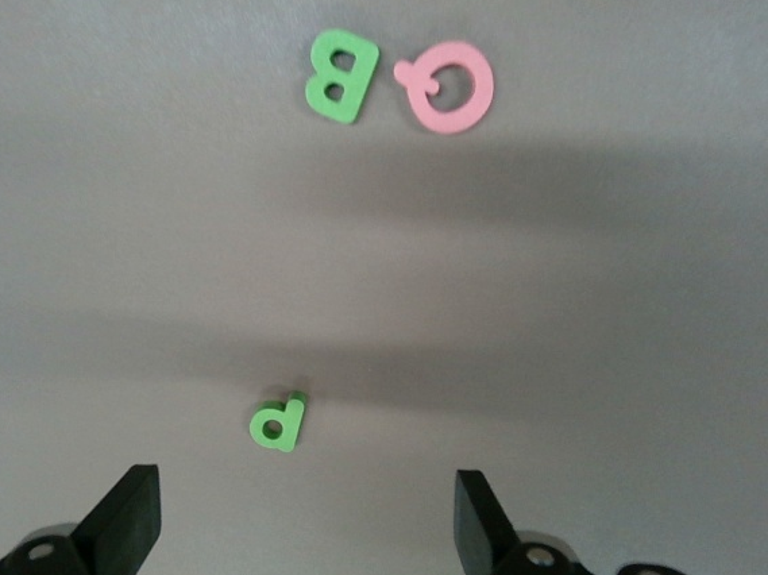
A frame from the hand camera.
Query: Would you say the pink letter at (415,77) is wider than 20 mm?
[1] Yes
[2] No
Result: [1]
Query: If you measured straight from the small green letter at (334,42) to the pink letter at (415,77) with a ruler, what would you get?
[1] 73 mm
[2] 33 mm
Result: [2]
Query: To grasp the small green letter at (334,42), what opening width is needed?
Result: 22 mm
Query: Need depth of the pink letter at (415,77) from the camera.
[1] 414 mm
[2] 198 mm
Result: [2]
